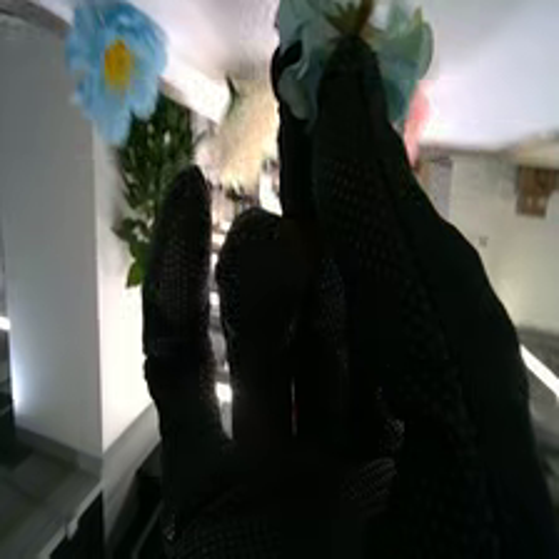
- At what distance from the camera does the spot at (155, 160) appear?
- Relative to the camera, the spot at (155, 160) sits at a depth of 2.62 m.
